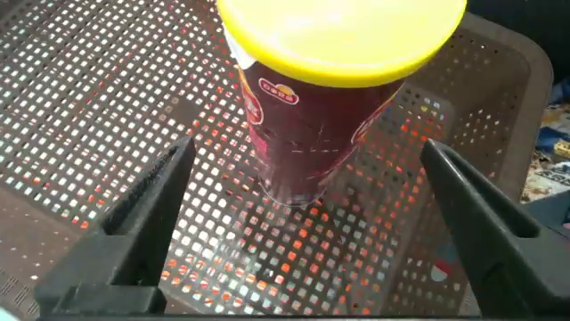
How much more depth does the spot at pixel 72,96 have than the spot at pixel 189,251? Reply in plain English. It's 4.0 centimeters deeper.
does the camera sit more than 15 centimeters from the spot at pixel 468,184 no
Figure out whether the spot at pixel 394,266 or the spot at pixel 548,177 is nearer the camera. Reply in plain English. That's the spot at pixel 394,266.
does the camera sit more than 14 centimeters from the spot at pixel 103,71 yes
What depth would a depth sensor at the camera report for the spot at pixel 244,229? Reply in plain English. 27.3 centimeters from the camera.
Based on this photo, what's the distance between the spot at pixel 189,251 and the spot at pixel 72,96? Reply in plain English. Estimated: 20.3 centimeters.
